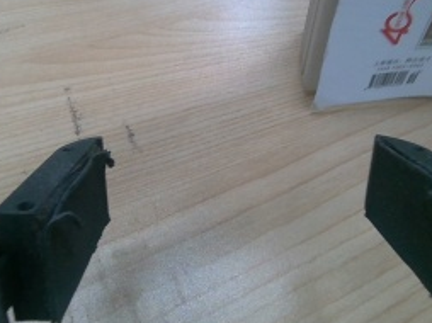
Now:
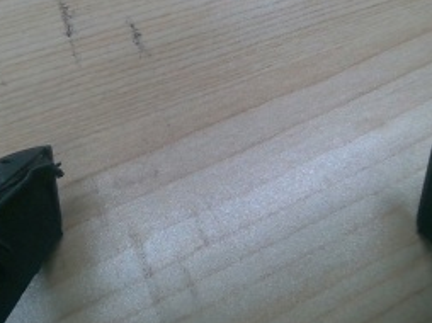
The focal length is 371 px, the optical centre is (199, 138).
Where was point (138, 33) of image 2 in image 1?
[132, 133]
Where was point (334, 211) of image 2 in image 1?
[279, 275]
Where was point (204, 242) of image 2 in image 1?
[182, 300]
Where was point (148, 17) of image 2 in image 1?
[140, 120]
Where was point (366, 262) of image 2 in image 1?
[303, 315]
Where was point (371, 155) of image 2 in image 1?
[308, 231]
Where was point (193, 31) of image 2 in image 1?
[174, 132]
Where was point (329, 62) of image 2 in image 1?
[277, 158]
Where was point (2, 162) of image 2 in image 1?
on the gripper
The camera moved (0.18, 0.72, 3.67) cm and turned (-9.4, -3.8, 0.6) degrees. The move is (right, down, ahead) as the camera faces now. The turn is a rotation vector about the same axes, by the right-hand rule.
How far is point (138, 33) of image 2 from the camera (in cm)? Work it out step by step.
Match in image 1: (132, 133)
Lens distortion: small
With the camera's turn undone = (132, 133) rotated by (9.4, 3.8, -0.6) degrees = (156, 72)
Parallax in y = 72 - 33 = 39 px
Pixels from centre = 72 - 138 = -66 px
Depth = (focal length * move down - pixels from centre * move ahead) / parallax = (371 * 0.72 - (-66) * 3.67) / 39 = (267.12 - (-242.22)) / 39 = 509.34 / 39 = 13.1 cm
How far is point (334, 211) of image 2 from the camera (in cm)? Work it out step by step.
Match in image 1: (279, 275)
Lens distortion: small
With the camera's turn undone = (279, 275) rotated by (9.4, 3.8, -0.6) degrees = (302, 210)
Parallax in x = 302 - 334 = -32 px
Pixels from centre = 302 - 199 = 103 px
Depth = (focal length * move right - pixels from centre * move ahead) / parallax = (371 * 0.18 - 103 * 3.67) / (-32) = (66.78 - 378.01) / (-32) = -311.23 / (-32) = 9.7 cm
